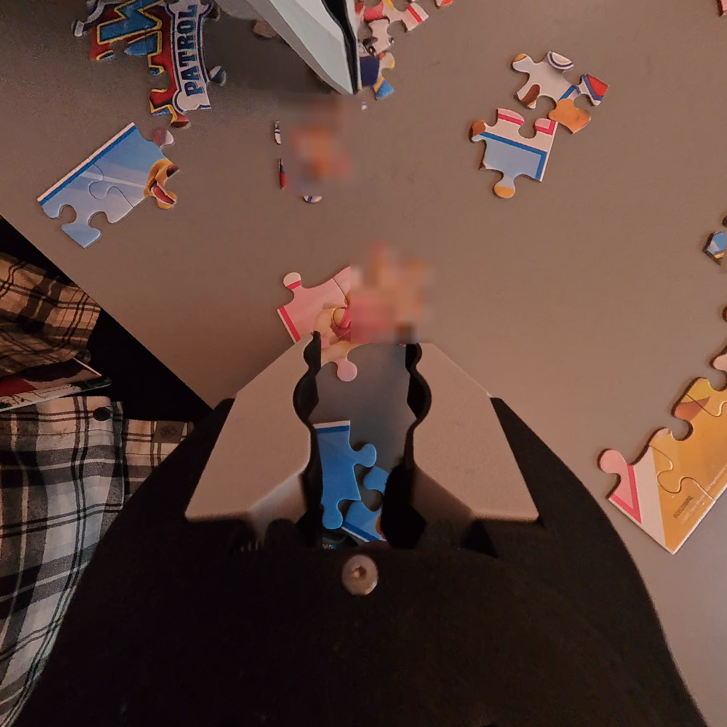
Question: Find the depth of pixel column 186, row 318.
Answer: 6.2 inches

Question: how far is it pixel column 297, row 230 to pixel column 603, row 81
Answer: 7.3 inches

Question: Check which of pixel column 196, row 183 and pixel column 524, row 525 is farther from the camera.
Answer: Pixel column 196, row 183

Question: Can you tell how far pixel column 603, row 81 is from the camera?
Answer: 6.6 inches

